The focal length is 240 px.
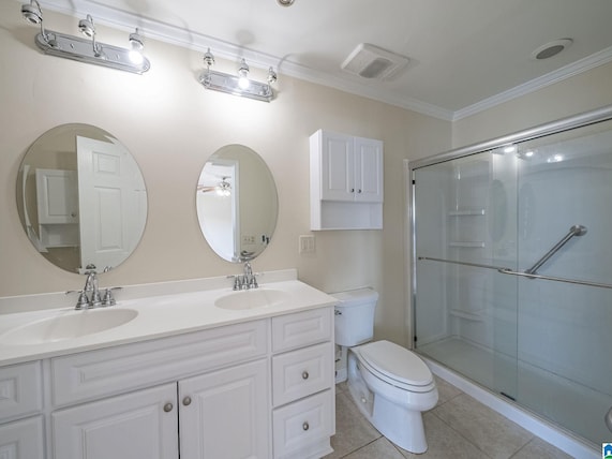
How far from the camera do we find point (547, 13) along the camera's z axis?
133 cm

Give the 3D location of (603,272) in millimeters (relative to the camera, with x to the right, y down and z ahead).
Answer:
(1926, 282, 1626)

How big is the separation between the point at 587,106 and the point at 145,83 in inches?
113

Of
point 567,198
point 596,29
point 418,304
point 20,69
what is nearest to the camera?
point 20,69

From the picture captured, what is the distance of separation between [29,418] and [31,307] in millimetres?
568

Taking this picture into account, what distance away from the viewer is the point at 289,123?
1.73 m

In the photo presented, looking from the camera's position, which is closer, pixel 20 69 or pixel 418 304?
pixel 20 69

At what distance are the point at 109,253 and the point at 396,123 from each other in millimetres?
2311

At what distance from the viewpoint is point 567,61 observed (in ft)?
5.70

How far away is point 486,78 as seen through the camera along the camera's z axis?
1.93m

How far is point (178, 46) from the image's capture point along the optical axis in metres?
1.40

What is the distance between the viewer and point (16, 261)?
110 centimetres

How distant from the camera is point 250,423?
3.59ft

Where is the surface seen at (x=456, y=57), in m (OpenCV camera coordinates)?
(1.01, -1.16, 1.67)

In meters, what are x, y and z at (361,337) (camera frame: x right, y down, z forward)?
(0.40, 0.78, 1.78)

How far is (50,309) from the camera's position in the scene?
3.75ft

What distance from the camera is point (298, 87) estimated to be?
1757mm

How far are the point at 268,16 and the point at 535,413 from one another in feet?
9.04

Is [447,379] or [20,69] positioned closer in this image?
[20,69]

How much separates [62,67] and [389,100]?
7.09 feet

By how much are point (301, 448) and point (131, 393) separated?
34.2 inches

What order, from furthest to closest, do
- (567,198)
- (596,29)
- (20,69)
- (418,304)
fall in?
(418,304) → (567,198) → (596,29) → (20,69)

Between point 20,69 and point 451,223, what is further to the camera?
point 451,223
